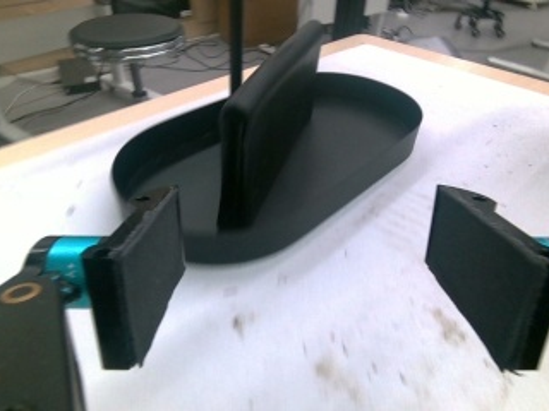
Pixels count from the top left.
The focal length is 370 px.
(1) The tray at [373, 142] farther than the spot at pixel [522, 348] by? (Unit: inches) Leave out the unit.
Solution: 11.1
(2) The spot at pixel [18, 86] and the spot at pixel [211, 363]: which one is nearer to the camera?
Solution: spot at pixel [211, 363]
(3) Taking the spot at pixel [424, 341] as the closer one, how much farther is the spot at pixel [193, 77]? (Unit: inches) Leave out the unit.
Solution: 75.4
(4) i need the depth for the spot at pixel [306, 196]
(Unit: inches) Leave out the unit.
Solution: 11.4
